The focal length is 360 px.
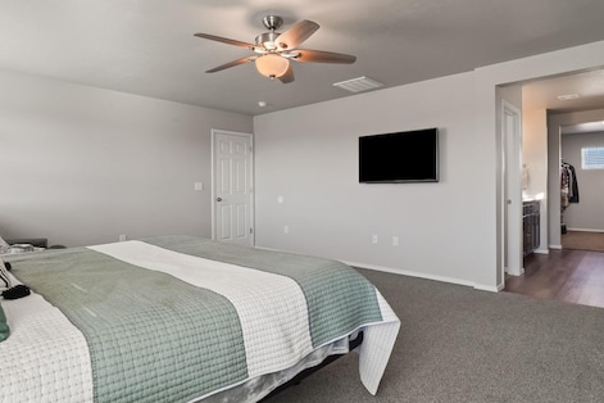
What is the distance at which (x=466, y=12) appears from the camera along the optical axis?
2607 millimetres

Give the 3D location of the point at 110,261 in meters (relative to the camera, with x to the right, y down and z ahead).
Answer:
(-1.21, 0.37, 2.27)

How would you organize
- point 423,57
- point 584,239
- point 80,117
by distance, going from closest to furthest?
point 423,57 < point 80,117 < point 584,239

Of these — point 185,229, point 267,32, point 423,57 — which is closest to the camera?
point 267,32

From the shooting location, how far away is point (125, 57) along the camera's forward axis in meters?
3.41

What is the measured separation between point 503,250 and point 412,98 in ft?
6.96

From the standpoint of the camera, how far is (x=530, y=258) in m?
5.69

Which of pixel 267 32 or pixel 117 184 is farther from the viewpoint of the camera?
pixel 117 184

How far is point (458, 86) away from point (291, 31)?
2732mm

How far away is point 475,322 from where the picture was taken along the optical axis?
3.06 metres

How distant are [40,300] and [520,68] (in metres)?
4.30

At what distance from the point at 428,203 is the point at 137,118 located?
404 centimetres

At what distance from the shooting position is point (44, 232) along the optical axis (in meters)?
4.13

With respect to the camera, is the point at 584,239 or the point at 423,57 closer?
the point at 423,57

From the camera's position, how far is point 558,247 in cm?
646

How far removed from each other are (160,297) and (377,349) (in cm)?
121

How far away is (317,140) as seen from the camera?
18.3 ft

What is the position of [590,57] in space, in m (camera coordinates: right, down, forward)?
(2.61, -1.32, 3.22)

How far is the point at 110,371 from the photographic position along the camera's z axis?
43.3 inches

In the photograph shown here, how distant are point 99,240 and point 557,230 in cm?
735

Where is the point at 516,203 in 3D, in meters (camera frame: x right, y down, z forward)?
(2.79, 0.01, 4.73)

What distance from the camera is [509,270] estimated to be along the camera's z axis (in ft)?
15.5

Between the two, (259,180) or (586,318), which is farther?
(259,180)
